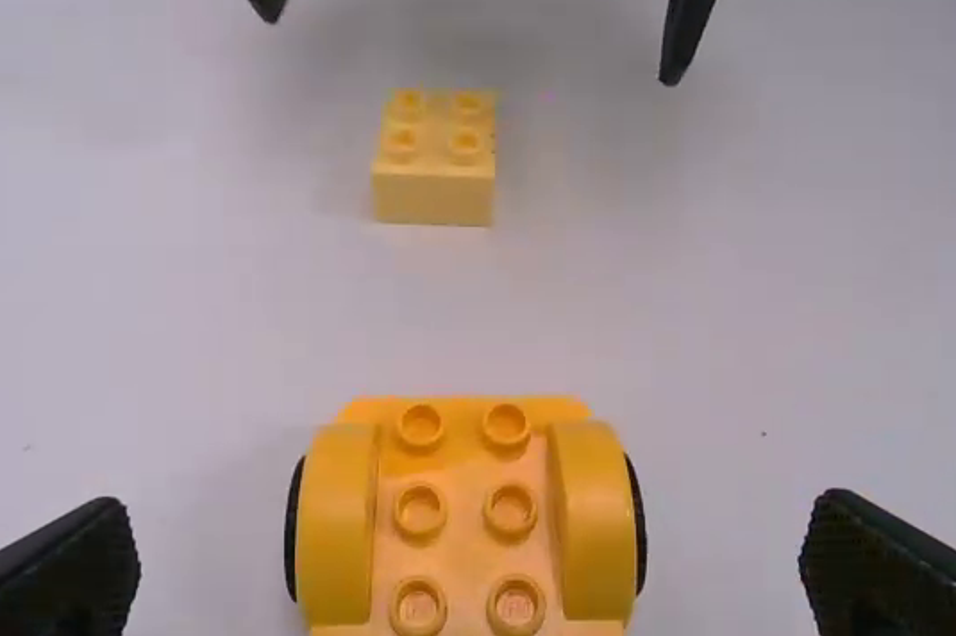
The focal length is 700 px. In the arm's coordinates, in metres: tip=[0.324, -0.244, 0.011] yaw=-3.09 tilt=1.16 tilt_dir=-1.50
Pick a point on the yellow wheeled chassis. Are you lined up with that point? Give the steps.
Yellow wheeled chassis: at (470, 613)
Going straight down, the gripper lands at: (479, 591)
Gap right in the picture: about -0.001 m
Gap up in the picture: about -0.003 m
Picture right, in the arm's axes = (cos(yaw), sin(yaw)) = (cos(-3.09), sin(-3.09)) = (-0.999, -0.052)
Picture up, in the arm's axes = (-sin(yaw), cos(yaw)) = (0.052, -0.999)
Move = gap right * picture right + gap up * picture up = -0.001 * (-0.999, -0.052) + (-0.003) * (0.052, -0.999) = (0.001, 0.003) m
Goal = tip + move = (0.324, -0.244) + (0.001, 0.003) = (0.325, -0.241) m
Length of the move = sqrt(0.001^2 + 0.003^2) = 0.003 m
Lined up (within 0.02 m)? 0.003 < 0.02, so yes
